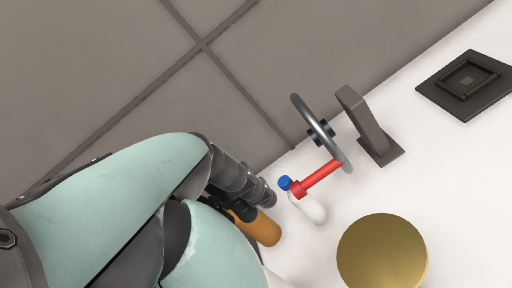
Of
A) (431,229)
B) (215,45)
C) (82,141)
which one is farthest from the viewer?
(82,141)

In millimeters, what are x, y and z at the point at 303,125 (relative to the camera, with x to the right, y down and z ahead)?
(103, -40, 706)

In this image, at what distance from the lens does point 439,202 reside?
47.6 cm

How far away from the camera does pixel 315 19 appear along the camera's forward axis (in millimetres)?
580

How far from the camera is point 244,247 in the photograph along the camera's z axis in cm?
9.5

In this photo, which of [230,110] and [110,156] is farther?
[230,110]

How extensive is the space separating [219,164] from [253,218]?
79 millimetres

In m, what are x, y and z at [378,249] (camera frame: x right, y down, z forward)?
(0.137, 0.118, 0.363)

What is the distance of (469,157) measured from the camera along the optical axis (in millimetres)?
490

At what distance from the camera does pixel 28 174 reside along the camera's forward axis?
2.013ft

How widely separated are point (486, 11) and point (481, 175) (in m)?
0.377

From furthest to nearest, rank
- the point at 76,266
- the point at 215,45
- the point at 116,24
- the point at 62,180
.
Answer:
the point at 215,45 → the point at 116,24 → the point at 62,180 → the point at 76,266

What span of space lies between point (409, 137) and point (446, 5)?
279 mm

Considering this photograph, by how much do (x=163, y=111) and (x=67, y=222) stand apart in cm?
56.7

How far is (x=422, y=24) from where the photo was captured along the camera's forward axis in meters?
0.638

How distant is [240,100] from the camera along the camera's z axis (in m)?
0.634

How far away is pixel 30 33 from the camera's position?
19.13 inches

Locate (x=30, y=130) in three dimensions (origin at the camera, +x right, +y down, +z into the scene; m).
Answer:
(-0.393, -0.024, 0.568)

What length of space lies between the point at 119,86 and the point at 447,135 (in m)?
0.556

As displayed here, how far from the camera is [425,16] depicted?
629 millimetres

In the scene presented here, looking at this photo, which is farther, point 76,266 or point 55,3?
point 55,3

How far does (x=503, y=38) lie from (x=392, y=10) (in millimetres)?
198

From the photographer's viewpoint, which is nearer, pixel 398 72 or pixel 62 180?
pixel 62 180
